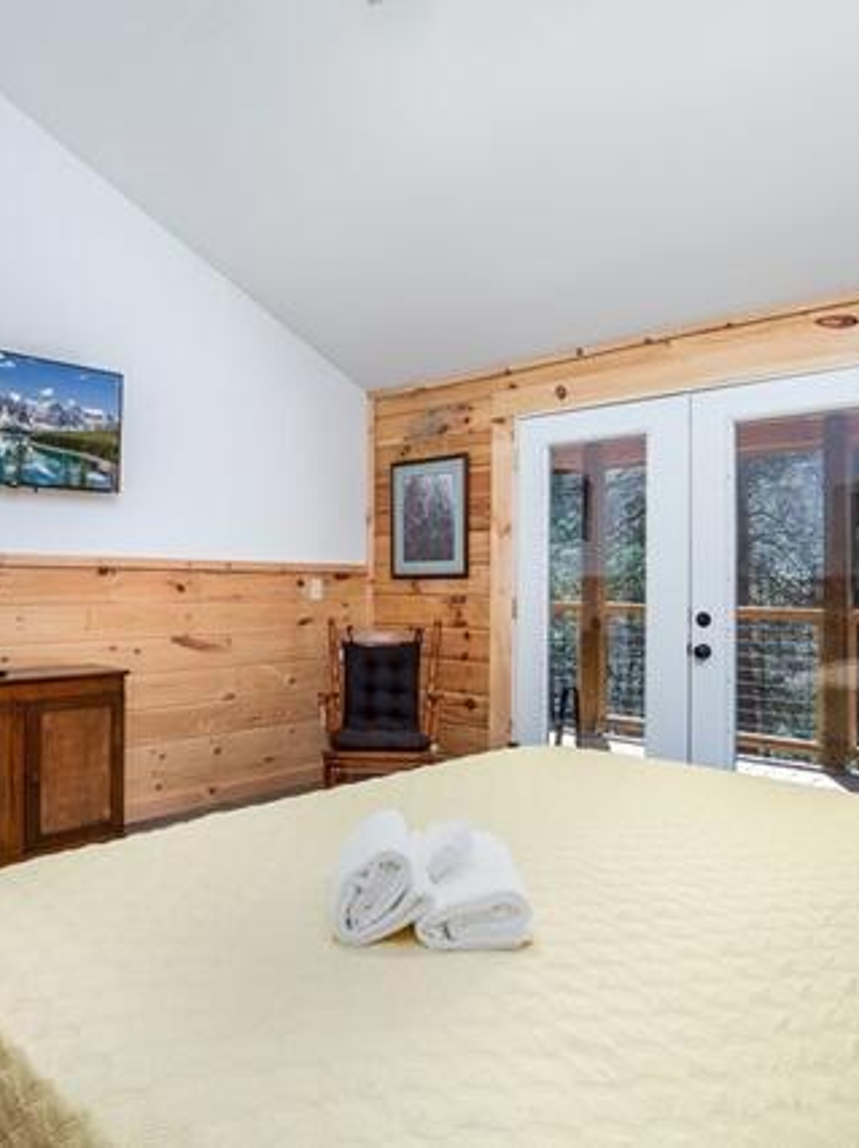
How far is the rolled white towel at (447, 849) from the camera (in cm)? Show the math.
Edges: (443, 824), (443, 881)
Physical size ≈ 9.8 cm
Apparent size = 881 - 824 = 57 px
Focal length ≈ 840 px
Distance from the camera = focal length × physical size / apparent size = 840 × 9.8 / 57 = 144.4 cm
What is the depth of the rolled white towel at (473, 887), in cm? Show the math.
Edges: (473, 826), (473, 951)
Physical size ≈ 18.6 cm
Apparent size = 951 - 826 = 125 px
Distance from the camera = focal length × physical size / apparent size = 840 × 18.6 / 125 = 125.0 cm
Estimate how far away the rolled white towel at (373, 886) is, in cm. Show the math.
Edges: (387, 809), (371, 945)
Physical size ≈ 21.1 cm
Apparent size = √((387 - 371)² + (945 - 809)²) = 137 px
Distance from the camera = focal length × physical size / apparent size = 840 × 21.1 / 137 = 129.4 cm
